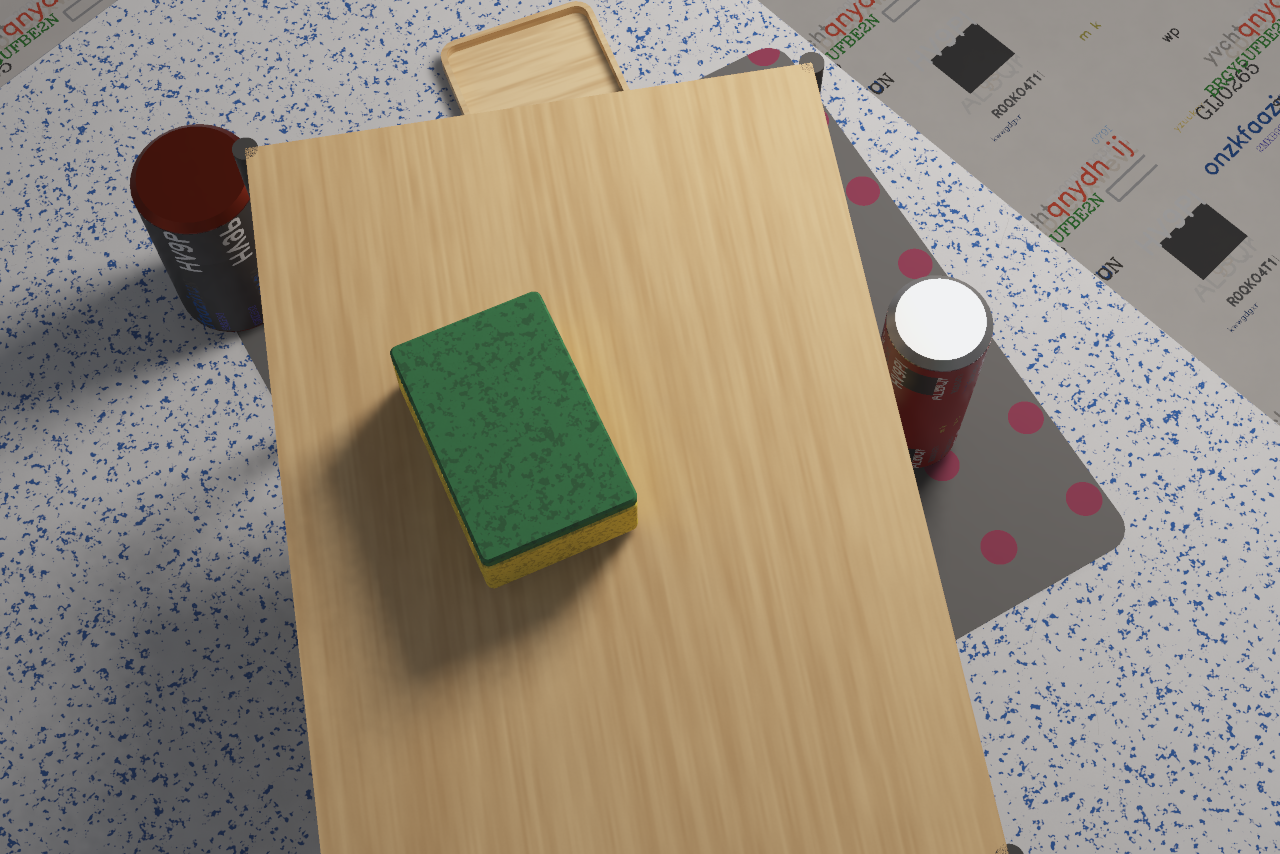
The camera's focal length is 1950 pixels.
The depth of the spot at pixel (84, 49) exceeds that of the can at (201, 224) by 18.9 cm.
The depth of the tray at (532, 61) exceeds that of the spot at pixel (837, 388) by 39.2 cm.
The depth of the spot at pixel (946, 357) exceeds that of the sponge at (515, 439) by 20.8 cm.
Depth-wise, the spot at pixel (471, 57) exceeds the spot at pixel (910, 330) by 22.2 cm.
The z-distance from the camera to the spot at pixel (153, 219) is 100.5 cm.
